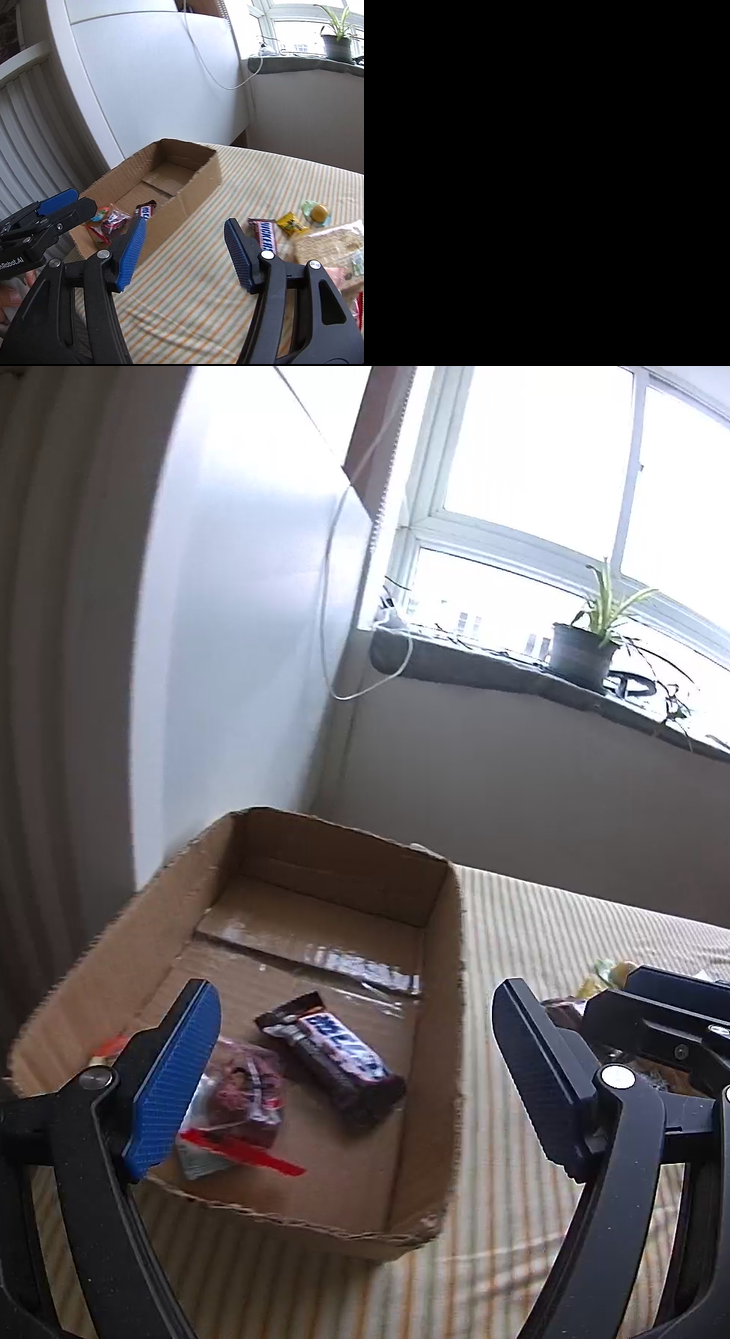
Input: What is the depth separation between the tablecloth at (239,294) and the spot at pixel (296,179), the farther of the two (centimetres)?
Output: 9.9
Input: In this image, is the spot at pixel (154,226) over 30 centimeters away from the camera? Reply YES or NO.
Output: NO
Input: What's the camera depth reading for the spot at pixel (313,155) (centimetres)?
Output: 58.8
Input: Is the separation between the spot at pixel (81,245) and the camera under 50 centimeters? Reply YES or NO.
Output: YES
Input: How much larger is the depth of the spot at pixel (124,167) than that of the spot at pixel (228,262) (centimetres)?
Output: 15.0
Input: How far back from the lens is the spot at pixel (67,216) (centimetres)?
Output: 12.4
